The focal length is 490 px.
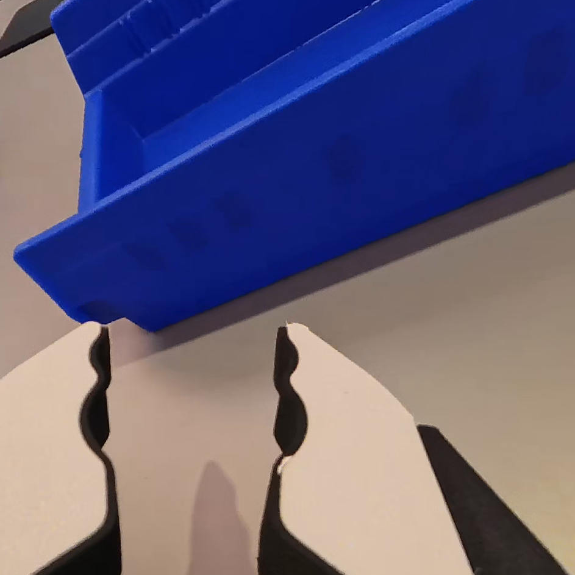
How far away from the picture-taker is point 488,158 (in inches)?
9.07

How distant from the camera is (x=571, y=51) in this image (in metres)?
0.197

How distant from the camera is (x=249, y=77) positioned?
0.382 m

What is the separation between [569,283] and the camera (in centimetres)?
21.8

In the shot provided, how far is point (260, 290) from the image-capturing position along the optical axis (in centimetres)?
27.1

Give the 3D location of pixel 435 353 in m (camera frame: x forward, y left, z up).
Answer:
(0.218, -0.059, -0.031)

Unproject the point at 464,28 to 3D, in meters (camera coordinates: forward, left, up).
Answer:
(0.176, -0.050, 0.075)

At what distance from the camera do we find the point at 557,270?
222 mm

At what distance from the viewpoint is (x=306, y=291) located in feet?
0.854

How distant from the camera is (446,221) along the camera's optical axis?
0.254 metres

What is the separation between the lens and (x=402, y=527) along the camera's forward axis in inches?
2.84

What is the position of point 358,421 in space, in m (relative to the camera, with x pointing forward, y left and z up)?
(0.094, -0.013, -0.026)
